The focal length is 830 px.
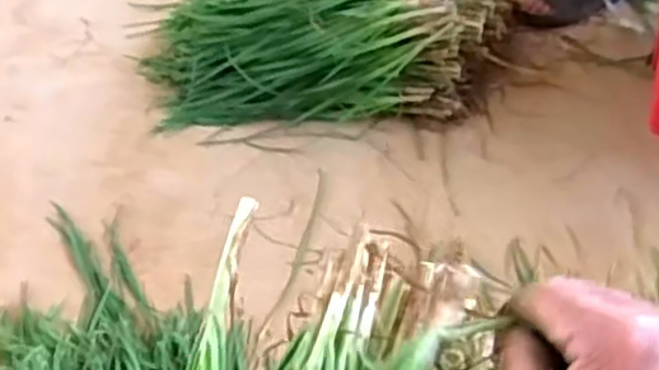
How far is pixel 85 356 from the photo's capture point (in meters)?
1.033

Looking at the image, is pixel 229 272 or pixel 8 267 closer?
pixel 229 272

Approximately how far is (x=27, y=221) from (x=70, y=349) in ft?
1.152

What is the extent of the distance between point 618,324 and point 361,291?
0.115 meters

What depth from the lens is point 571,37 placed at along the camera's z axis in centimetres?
166.8

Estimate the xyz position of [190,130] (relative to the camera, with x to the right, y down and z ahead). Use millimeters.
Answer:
(-253, -99, 1495)

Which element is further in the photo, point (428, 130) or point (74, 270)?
point (428, 130)

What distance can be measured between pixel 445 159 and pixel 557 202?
0.193 m

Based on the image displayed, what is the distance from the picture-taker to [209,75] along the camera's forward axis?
1536 mm

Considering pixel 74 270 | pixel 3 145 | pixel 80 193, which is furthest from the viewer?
pixel 3 145

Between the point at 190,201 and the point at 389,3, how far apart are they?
467 millimetres

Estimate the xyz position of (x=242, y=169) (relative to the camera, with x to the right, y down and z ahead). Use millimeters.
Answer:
(-146, -25, 1381)

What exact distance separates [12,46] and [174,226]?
79.6 cm

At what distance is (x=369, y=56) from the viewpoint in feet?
4.607

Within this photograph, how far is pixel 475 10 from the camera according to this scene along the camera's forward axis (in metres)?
1.437

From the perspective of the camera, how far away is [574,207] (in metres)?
1.285

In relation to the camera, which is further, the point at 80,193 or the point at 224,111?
the point at 224,111

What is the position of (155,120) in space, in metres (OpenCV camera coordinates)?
(-0.322, -0.120, 1.525)

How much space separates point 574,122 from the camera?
1437mm

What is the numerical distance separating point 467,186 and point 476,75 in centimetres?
27.3

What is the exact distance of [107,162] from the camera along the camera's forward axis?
1422 mm

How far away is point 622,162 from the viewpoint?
53.73 inches

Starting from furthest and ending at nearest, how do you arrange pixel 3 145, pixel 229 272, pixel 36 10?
pixel 36 10 → pixel 3 145 → pixel 229 272
